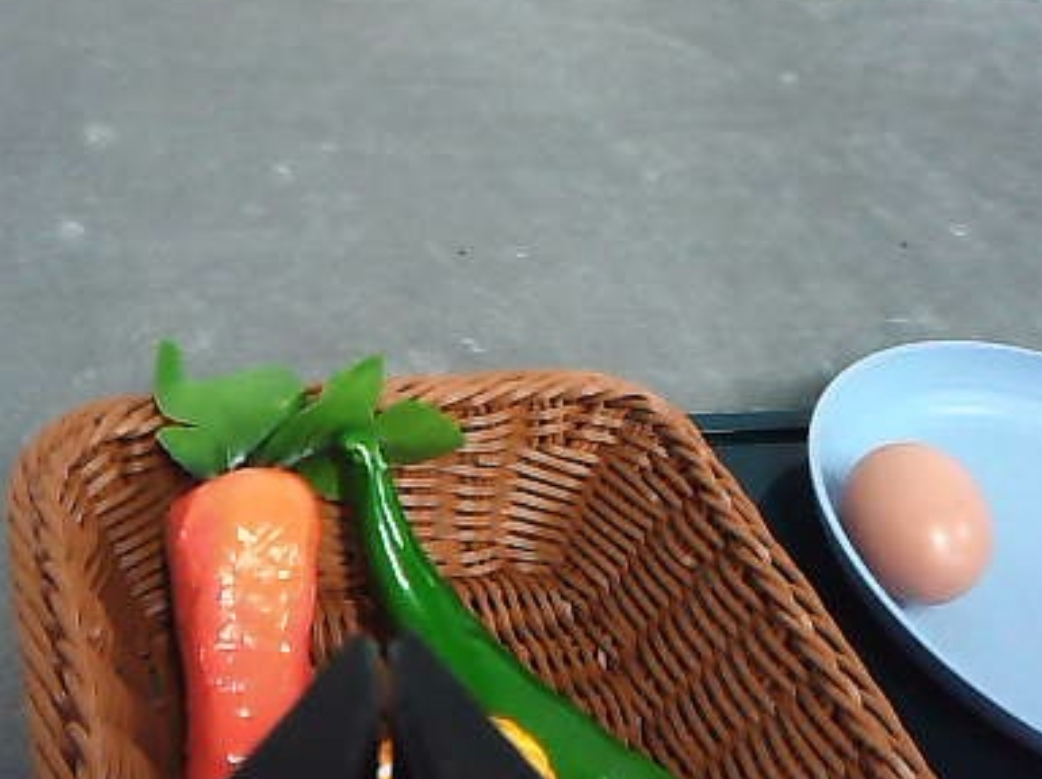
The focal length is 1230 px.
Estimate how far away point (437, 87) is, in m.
0.64
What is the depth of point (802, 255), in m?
0.58
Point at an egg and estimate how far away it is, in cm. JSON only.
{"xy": [916, 512], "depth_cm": 40.6}
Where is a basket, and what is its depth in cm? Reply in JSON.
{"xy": [585, 520], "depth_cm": 37.8}
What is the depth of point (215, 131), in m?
0.57
